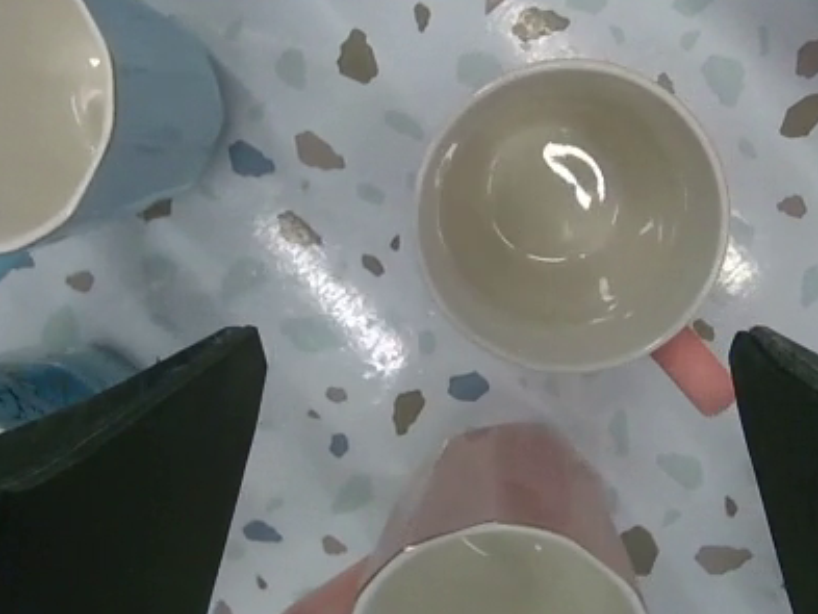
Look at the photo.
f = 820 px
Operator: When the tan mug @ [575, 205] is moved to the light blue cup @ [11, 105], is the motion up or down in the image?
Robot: up
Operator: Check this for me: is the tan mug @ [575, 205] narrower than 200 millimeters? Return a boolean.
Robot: True
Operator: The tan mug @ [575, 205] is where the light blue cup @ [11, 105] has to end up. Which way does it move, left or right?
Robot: right
